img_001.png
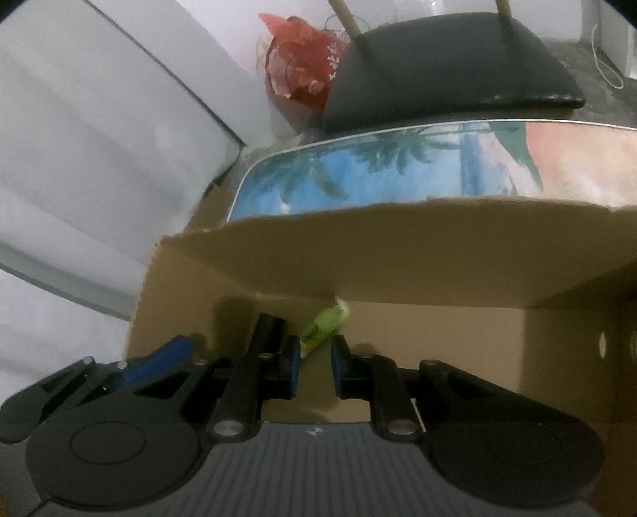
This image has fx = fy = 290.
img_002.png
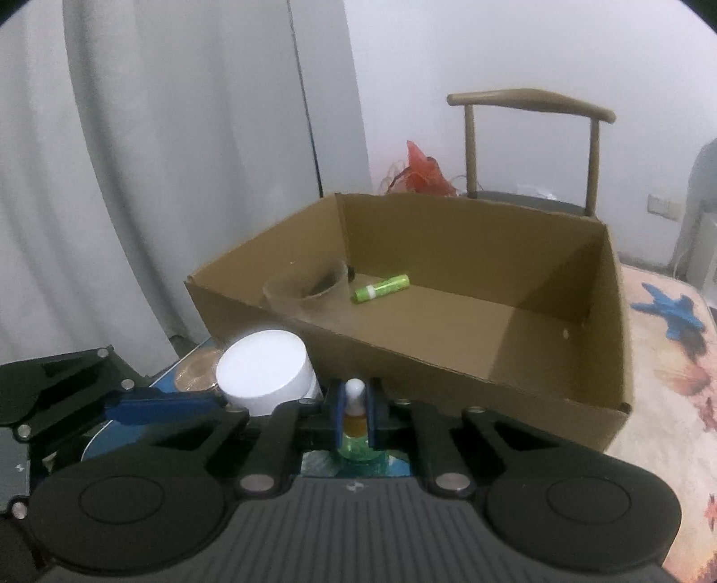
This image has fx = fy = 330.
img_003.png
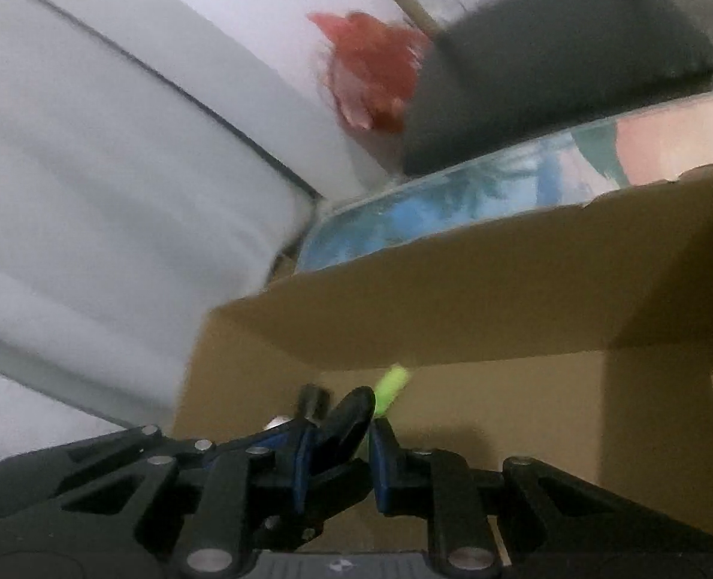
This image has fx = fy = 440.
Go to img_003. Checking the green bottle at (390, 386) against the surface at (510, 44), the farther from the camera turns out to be the surface at (510, 44).
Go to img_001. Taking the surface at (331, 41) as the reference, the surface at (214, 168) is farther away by thirty-seven centimetres.
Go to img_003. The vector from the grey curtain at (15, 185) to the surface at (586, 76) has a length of one hundred nine centimetres.
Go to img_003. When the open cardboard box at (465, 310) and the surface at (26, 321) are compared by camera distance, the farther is the surface at (26, 321).
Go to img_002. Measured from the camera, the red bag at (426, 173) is one hundred thirteen centimetres away.
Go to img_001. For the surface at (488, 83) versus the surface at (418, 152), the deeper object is the surface at (488, 83).
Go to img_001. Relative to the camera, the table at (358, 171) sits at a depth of twenty-seven centimetres.
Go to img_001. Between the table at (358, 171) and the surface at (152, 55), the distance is one hundred four centimetres.
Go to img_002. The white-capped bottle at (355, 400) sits twelve centimetres from the camera.
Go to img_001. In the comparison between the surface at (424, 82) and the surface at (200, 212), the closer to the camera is the surface at (424, 82).
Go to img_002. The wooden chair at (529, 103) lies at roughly sixty-six centimetres from the camera.
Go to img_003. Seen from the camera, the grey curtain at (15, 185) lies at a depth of seventy-nine centimetres.
